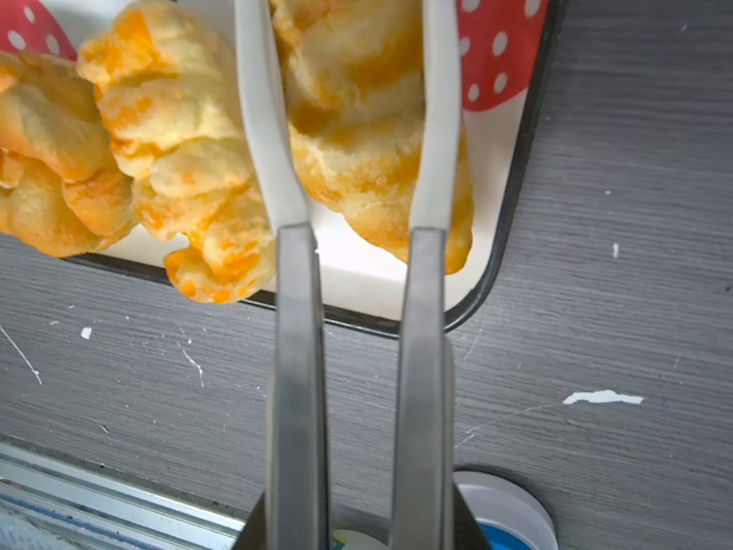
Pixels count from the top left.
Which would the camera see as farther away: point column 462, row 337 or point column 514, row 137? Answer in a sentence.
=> Of point column 462, row 337 and point column 514, row 137, the more distant from the viewpoint is point column 462, row 337.
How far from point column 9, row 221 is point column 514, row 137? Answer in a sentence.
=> In the real scene, point column 514, row 137 and point column 9, row 221 are separated by 212 millimeters, point to point.
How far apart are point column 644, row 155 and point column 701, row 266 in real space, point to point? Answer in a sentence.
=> Going straight from point column 644, row 155 to point column 701, row 266 covers 51 millimeters.
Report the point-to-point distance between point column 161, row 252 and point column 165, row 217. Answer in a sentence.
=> Point column 161, row 252 and point column 165, row 217 sit about 64 millimeters from each other.
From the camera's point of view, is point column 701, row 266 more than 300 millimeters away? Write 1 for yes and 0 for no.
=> 0
